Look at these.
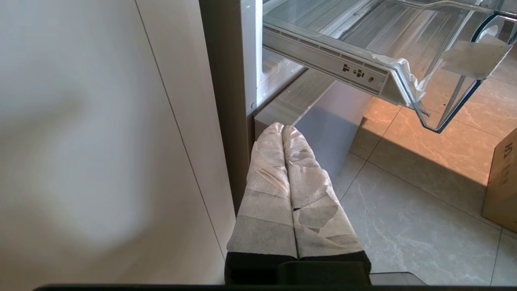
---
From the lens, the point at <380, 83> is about 307 mm away.
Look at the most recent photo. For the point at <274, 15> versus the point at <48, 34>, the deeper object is the point at <274, 15>.
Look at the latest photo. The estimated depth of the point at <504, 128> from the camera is 1417 mm.
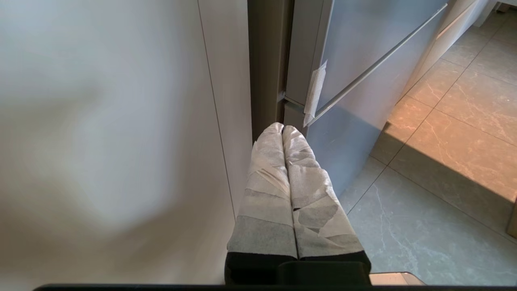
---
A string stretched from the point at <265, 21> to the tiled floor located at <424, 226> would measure 1150 mm.
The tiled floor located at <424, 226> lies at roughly 1100 mm from the camera.
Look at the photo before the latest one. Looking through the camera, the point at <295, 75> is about 443 mm away.
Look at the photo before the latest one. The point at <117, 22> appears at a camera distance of 190 mm.
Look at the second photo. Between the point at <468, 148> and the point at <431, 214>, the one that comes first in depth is the point at <431, 214>.
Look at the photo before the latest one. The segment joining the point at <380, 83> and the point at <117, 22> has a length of 271 mm.
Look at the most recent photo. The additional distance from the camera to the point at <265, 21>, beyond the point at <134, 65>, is 102 mm.
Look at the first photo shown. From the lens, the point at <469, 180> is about 1230 mm away.
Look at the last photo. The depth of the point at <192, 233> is 453 mm.
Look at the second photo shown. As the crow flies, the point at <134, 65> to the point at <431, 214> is 1300 mm.
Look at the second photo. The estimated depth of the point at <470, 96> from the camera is 1567 mm.
